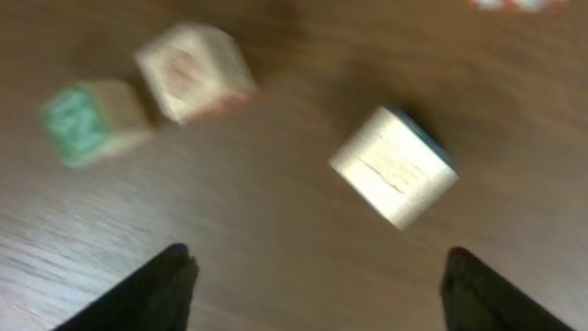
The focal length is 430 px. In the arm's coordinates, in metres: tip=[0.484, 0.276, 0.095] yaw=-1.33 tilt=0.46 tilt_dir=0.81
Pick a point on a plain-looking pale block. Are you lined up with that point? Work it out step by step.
Plain-looking pale block: pixel (391, 162)
Going straight down, the gripper lands at: (363, 193)
Gap right in the picture ≈ 0.010 m
Gap up in the picture ≈ 0.012 m
Picture right, in the arm's axes = (cos(yaw), sin(yaw)) = (cos(-1.33), sin(-1.33)) = (0.238, -0.971)
Picture up, in the arm's axes = (-sin(yaw), cos(yaw)) = (0.971, 0.238)
Move = gap right * picture right + gap up * picture up = 0.010 * (0.238, -0.971) + 0.012 * (0.971, 0.238) = (0.014, -0.007) m
New position = tip + move = (0.484, 0.276) + (0.014, -0.007) = (0.498, 0.269) m
Distance to move = sqrt(0.014^2 + (-0.007)^2) = 0.016 m
Lined up (within 0.02 m)? 0.016 < 0.02, so yes
